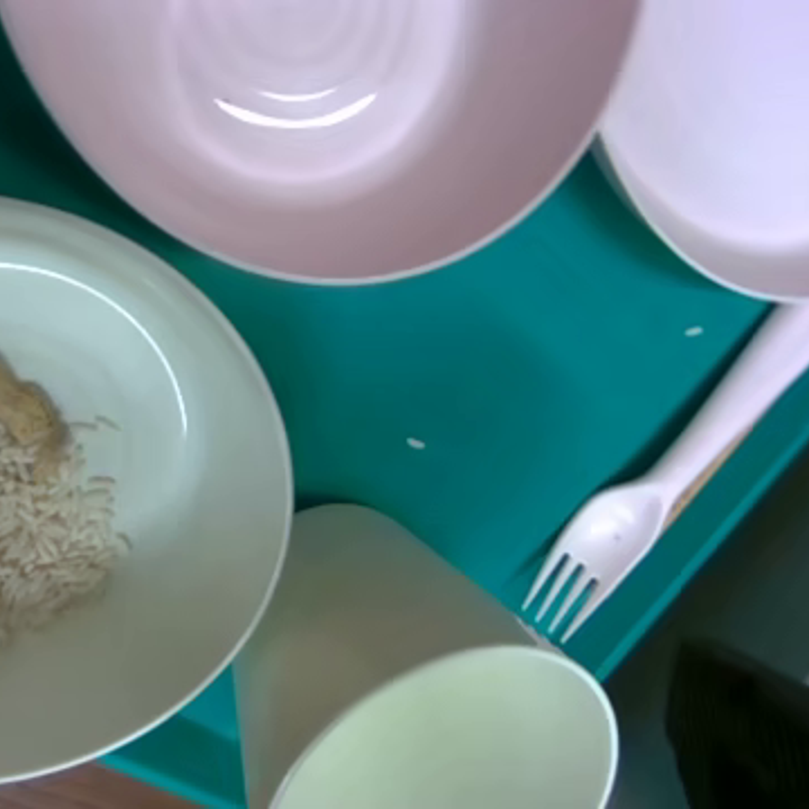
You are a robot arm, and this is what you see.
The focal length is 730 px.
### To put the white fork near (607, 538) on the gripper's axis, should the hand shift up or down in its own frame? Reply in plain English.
Shift down.

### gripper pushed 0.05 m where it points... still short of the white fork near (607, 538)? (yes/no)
yes

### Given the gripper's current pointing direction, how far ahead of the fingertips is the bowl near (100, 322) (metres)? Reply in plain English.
It's 0.091 m.

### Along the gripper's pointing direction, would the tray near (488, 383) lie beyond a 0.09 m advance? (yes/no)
yes

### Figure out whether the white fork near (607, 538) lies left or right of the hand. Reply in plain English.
Hmm, right.

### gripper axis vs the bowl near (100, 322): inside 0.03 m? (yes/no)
no

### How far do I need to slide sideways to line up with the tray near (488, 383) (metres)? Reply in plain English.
It comes to 0.048 m to the right.

